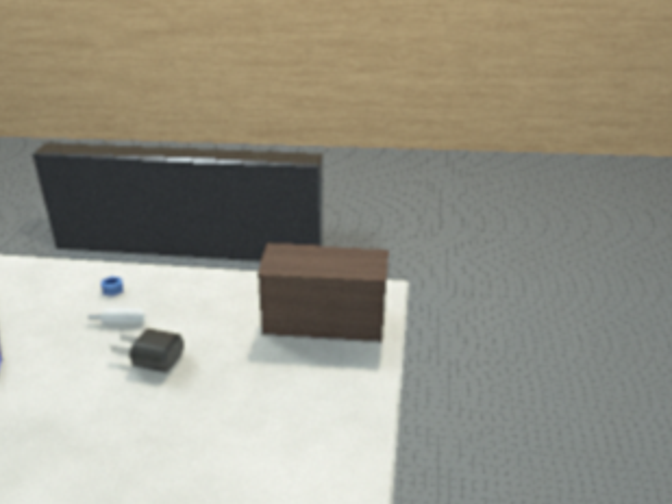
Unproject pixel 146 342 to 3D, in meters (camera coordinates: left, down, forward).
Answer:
(0.120, 0.057, 0.443)

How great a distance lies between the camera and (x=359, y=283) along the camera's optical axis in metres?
0.456

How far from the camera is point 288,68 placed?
2.730 metres

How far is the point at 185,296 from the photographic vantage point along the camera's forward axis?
525mm

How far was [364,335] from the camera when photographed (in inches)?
18.70

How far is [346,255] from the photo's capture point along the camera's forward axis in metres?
0.481

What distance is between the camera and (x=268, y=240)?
2027mm

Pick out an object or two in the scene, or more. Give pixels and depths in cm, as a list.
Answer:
- block (322, 292): 46.1 cm
- charger (151, 348): 43.8 cm

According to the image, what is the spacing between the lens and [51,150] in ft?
6.539

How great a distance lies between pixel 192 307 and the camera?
512 mm
